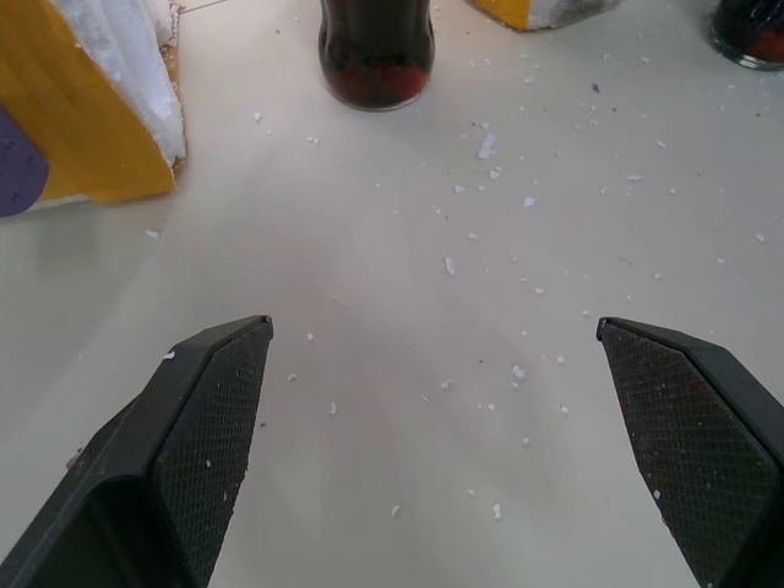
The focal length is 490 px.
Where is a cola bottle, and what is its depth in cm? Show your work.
Pixel: (376, 48)
Opposite edges: (320, 55), (433, 55)
Size in pixels = 433 - 320 = 113 px
Physical size ~ 5.3 cm
Distance = focal length * physical size / size in pixels = 490 * 5.3 / 113 = 23.0 cm
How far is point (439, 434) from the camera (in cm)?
16.3
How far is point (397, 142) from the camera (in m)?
0.23
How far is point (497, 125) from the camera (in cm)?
23.3
